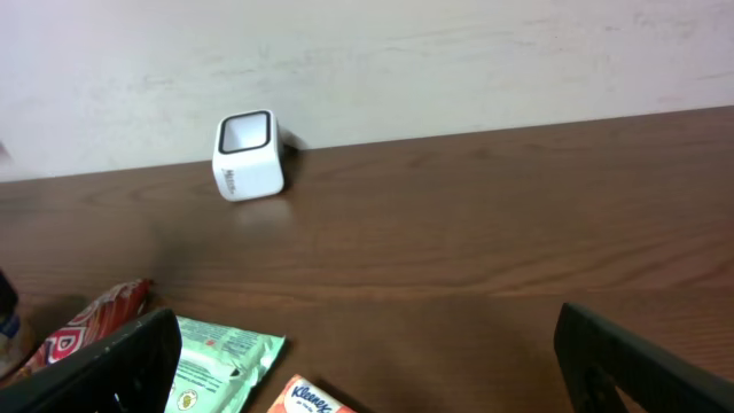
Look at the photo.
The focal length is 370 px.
From this vantage point, how far off is the spot at pixel (297, 28)?
Answer: about 52.6cm
What's the range from the camera to the spot at pixel (690, 235)?
Answer: about 32.2cm
Of the spot at pixel (391, 340) and the spot at pixel (715, 146), which has the smaller depth?
Answer: the spot at pixel (391, 340)
How far off is the spot at pixel (504, 219) from whoever took this picture?
Answer: about 38.1cm
Could you estimate how far the spot at pixel (114, 279) is from the camera?
Answer: about 40.2cm
What's the distance from my viewpoint to the spot at pixel (187, 26)?
Answer: about 53.9cm
how far the spot at pixel (504, 219) from the spot at pixel (297, 28)
Answer: about 38.5cm
